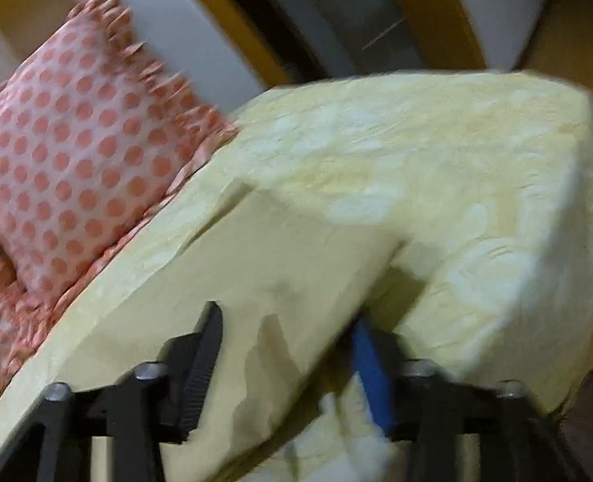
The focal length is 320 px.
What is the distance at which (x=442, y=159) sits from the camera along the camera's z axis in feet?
0.481

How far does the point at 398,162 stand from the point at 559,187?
0.090m

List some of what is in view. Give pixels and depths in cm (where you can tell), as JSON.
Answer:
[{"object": "yellow bedspread", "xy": [470, 182], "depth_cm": 12.6}, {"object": "pants", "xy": [286, 277]}]

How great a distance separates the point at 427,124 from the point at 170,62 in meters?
0.574

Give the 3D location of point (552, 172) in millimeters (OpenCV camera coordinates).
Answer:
(104, -27, 99)

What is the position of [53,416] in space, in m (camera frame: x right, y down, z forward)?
(-0.058, 0.043, 0.053)

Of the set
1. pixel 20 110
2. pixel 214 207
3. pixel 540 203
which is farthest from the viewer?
pixel 20 110

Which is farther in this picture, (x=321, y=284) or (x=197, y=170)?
(x=197, y=170)

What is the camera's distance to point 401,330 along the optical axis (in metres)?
0.104

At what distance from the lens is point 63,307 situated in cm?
39.6

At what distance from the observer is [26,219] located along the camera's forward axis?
1.166 feet

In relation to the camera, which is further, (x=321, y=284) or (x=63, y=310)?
(x=63, y=310)

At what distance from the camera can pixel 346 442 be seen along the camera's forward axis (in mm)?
89

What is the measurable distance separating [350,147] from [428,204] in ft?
0.297

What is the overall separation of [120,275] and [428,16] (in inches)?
52.77

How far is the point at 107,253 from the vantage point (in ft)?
1.327

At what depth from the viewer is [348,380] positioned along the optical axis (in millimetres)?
105

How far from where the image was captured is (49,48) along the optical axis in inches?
13.26
